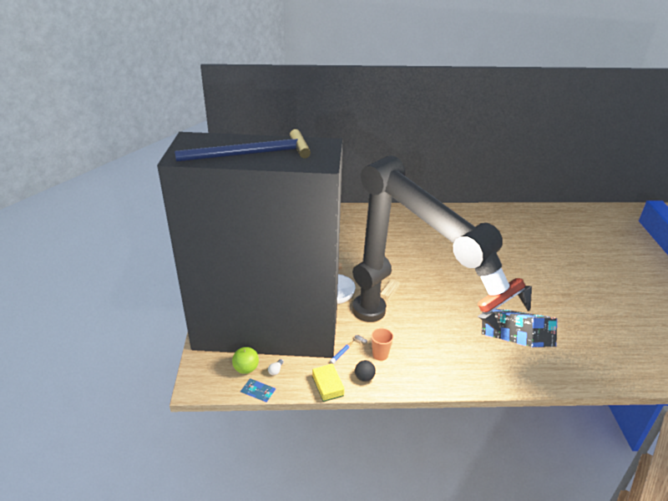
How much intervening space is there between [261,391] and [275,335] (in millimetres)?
161

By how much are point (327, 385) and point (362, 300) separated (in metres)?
0.336

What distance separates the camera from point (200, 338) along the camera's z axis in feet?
5.386

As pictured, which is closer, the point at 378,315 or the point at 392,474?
the point at 378,315

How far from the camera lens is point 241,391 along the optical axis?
1.554 metres

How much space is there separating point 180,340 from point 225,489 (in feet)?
2.849

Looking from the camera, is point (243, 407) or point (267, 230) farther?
point (243, 407)

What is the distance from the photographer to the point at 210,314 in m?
1.582

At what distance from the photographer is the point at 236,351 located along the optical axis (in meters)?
1.596

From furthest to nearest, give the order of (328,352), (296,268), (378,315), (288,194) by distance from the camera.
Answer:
(378,315) → (328,352) → (296,268) → (288,194)

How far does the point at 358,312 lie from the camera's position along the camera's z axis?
1.777 metres

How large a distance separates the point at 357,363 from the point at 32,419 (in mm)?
1655

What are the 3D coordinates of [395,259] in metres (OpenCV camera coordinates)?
(0.224, 0.032, 2.059)

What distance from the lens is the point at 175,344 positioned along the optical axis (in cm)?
279.6

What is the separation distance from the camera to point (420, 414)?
8.154 feet

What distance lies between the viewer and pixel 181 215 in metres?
1.390

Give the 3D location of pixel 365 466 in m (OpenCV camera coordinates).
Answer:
(0.126, 0.872, 2.275)

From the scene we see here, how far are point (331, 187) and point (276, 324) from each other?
47.5cm

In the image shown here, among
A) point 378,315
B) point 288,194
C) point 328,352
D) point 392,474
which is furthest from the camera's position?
point 392,474

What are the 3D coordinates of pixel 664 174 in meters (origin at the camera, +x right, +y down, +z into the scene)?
(1.374, -0.318, 2.342)

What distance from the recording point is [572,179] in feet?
7.687

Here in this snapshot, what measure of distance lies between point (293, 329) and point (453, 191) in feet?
3.556

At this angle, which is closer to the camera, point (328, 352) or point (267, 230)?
point (267, 230)
